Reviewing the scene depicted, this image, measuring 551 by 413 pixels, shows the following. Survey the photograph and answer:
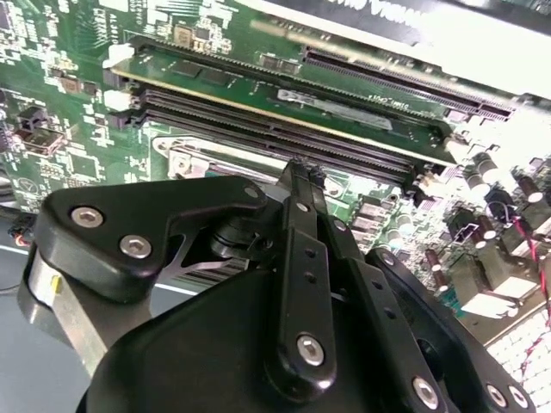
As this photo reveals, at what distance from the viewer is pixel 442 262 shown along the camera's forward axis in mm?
206

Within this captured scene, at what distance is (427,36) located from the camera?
0.226ft

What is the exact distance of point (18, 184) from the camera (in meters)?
0.21

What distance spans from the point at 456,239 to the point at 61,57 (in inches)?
8.50

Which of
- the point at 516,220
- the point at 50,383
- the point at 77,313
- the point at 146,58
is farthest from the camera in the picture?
the point at 50,383

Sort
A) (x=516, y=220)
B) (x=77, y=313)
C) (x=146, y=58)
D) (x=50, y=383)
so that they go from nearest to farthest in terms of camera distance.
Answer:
1. (x=77, y=313)
2. (x=146, y=58)
3. (x=516, y=220)
4. (x=50, y=383)

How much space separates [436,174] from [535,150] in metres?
0.05

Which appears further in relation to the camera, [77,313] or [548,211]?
[548,211]

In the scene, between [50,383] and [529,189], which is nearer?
[529,189]

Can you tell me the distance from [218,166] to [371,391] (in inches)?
5.19

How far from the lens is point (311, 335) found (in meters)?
0.07

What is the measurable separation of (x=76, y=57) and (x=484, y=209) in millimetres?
215

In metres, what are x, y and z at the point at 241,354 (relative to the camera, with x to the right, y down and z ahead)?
(-0.006, 0.028, 0.064)

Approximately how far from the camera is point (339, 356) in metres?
0.07

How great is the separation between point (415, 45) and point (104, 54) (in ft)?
0.45

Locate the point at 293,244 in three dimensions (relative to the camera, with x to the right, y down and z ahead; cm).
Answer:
(0.5, 1.1, 9.0)

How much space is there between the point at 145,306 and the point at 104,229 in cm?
1.9

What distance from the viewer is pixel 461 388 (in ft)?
0.26

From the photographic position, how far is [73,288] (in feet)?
0.22

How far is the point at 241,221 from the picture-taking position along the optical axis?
0.347 feet

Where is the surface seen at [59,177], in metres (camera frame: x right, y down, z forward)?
(-0.129, -0.016, 0.203)

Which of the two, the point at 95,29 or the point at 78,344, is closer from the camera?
the point at 78,344

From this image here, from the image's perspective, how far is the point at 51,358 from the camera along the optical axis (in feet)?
0.66
